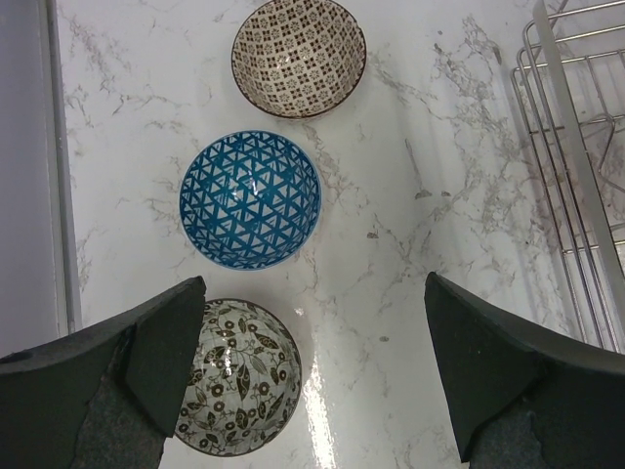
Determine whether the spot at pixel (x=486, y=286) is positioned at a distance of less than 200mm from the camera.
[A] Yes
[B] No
B
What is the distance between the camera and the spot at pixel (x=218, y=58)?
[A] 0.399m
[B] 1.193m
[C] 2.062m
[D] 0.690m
A
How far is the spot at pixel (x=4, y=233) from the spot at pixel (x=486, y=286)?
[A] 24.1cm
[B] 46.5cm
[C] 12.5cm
B
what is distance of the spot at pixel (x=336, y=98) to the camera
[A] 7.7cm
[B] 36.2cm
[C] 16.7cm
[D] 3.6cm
B
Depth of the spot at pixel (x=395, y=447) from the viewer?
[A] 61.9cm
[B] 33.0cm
B
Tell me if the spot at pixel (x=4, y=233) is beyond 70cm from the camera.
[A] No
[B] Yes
A
